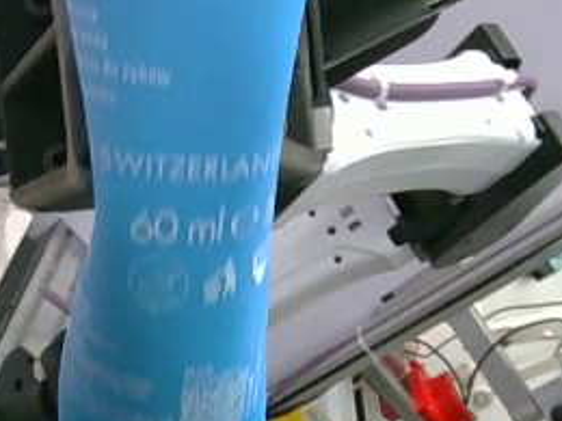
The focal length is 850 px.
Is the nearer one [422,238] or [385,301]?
[422,238]

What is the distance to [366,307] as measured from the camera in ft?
2.993

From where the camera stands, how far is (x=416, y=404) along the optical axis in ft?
4.981

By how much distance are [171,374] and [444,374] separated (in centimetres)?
162.4

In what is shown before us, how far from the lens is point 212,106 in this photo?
78 mm

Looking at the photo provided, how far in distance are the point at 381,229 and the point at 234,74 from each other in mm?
453

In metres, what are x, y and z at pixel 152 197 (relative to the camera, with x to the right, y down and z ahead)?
(-0.012, -0.001, 0.081)

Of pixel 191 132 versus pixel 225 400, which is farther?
pixel 225 400

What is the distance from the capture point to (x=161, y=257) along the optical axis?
0.085m

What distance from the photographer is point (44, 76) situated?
0.497 feet

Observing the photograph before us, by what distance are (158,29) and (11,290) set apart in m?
0.717

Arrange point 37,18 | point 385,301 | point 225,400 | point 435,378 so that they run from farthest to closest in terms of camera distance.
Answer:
point 435,378 > point 385,301 > point 37,18 > point 225,400

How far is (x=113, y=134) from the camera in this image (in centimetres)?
7.9

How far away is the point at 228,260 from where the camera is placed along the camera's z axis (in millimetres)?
87

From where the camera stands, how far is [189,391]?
0.313 ft

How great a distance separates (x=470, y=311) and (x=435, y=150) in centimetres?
53.3

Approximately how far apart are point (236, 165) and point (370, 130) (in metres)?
0.304

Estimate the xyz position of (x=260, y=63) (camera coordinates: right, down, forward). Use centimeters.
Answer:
(-0.2, -1.3, 7.9)

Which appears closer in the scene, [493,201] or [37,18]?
[37,18]

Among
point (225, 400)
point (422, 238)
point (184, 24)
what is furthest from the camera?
point (422, 238)

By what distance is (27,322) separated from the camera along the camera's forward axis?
2.418ft

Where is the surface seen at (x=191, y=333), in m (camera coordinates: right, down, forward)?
(-0.010, 0.013, 0.090)
